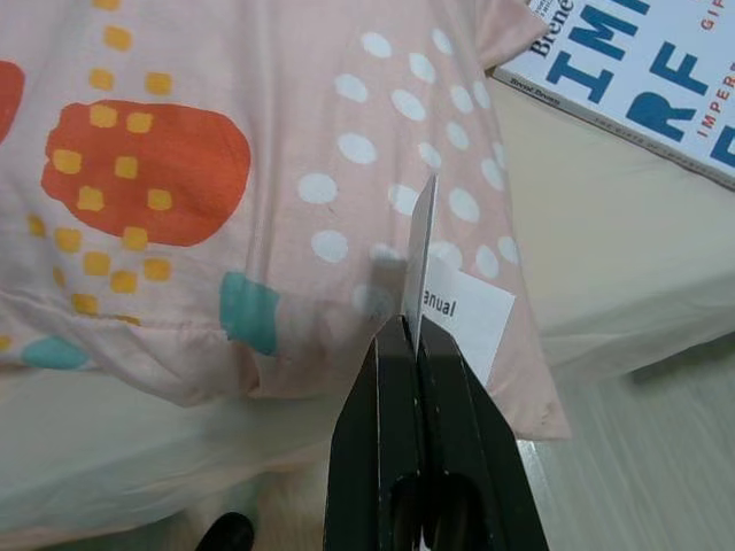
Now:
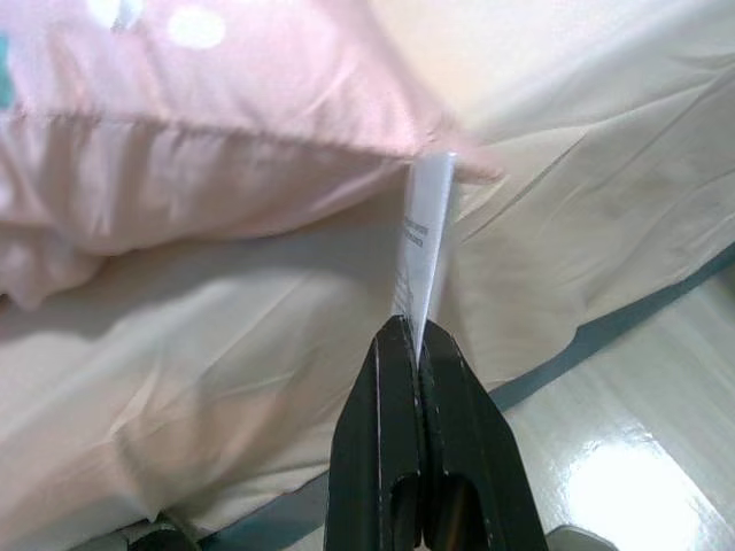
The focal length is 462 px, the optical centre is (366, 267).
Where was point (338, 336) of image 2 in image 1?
hidden
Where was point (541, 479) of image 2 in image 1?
hidden
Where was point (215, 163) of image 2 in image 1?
hidden
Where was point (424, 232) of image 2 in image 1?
moved
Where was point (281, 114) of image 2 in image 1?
hidden
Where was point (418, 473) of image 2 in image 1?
on the gripper
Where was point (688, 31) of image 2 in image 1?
[705, 266]
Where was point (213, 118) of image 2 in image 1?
hidden
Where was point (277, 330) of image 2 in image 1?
hidden
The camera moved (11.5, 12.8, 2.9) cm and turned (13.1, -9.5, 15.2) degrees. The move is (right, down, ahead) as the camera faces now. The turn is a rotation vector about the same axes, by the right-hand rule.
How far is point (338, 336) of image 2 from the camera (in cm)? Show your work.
Same point in image 1: hidden, so can't triangulate
Depth by eye ≈ 26.0 cm
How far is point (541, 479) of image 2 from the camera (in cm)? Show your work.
Same point in image 1: hidden, so can't triangulate
Depth by eye ≈ 58.0 cm
